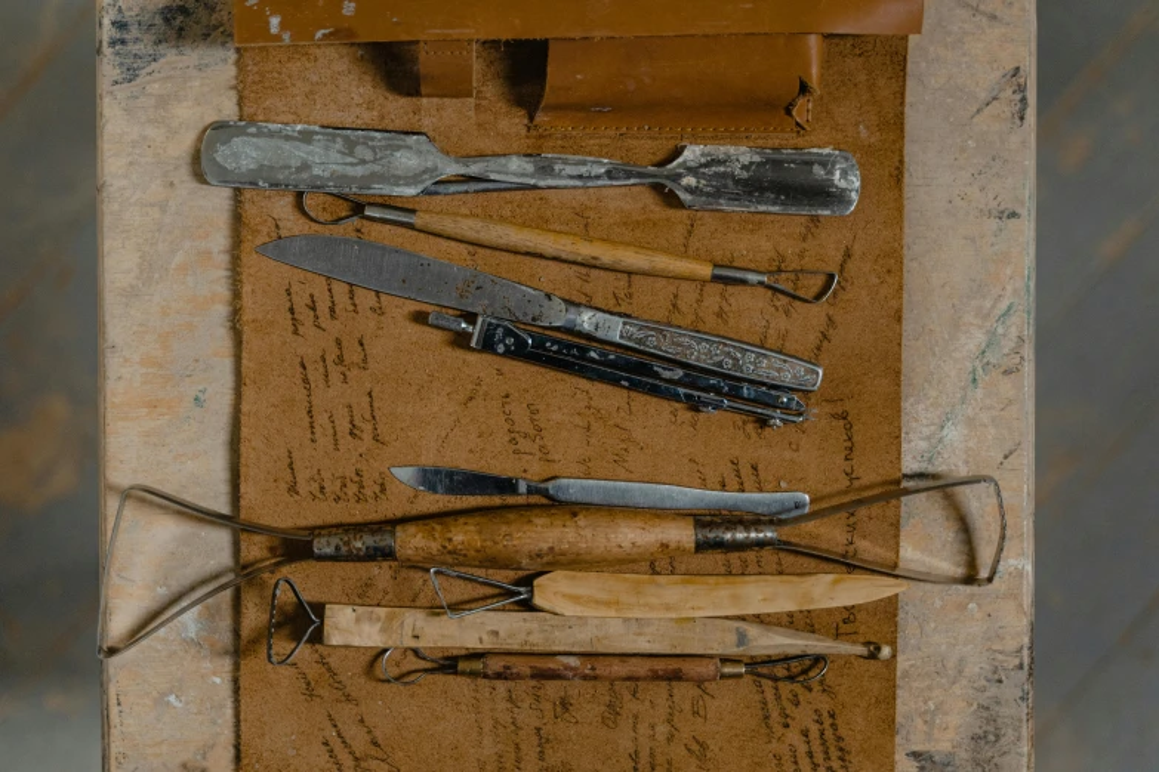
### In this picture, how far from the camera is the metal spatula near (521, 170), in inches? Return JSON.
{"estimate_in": 20}

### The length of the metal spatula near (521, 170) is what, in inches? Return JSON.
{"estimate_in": 10}

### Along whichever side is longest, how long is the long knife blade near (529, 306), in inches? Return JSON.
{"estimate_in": 8}

